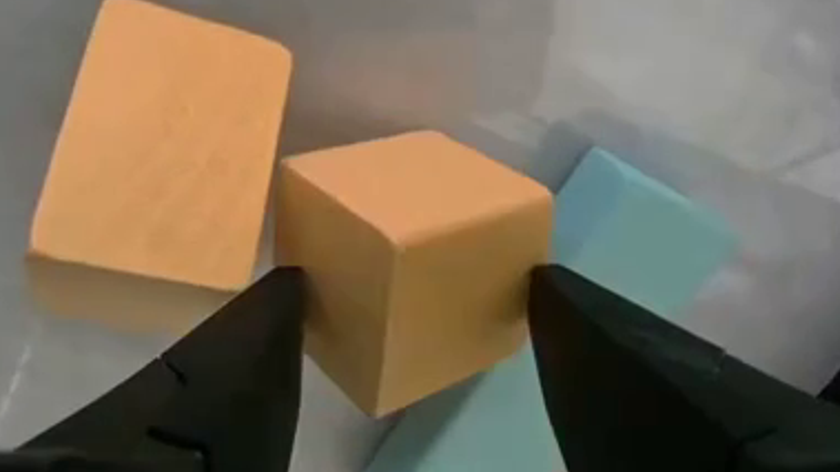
Would a block dropped immediately to the image-right of the teal block at [634, 220] crowd the space between the teal block at [634, 220] and the orange cube at [411, 251]?
no

Rotate this image 180 degrees: would the flat orange block at [160, 140] then appear higher than the orange cube at [411, 251]?
no

In the image, which direction should the orange cube at [411, 251] be nudged to increase its distance from the teal block at [634, 220], right or left?
left

